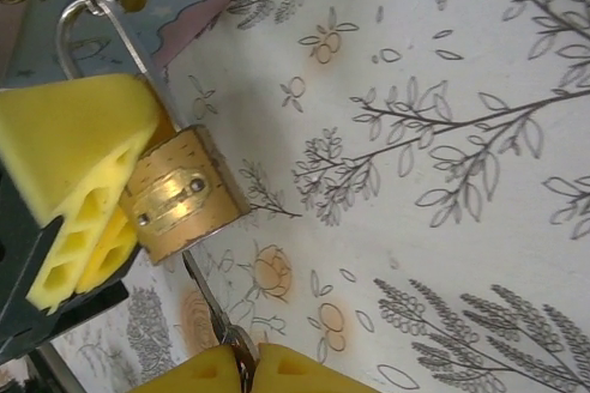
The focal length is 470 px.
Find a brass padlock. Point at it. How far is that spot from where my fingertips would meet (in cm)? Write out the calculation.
Where the fingertips would meet: pixel (244, 372), depth ~ 9.3 cm
Brass padlock: pixel (182, 194), depth ~ 11.1 cm
Ahead = object depth - fingertip depth = 11.1 - 9.3 = 1.8 cm
Right of the fingertips ~ -1.4 cm
Down from the fingertips ~ -3.5 cm
Distance = sqrt(ahead**2 + right**2 + down**2) = sqrt(1.8**2 + (-1.4)**2 + (-3.5)**2) = 4.2 cm
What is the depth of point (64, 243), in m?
0.111
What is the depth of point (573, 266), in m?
0.080
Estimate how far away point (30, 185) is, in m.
0.099
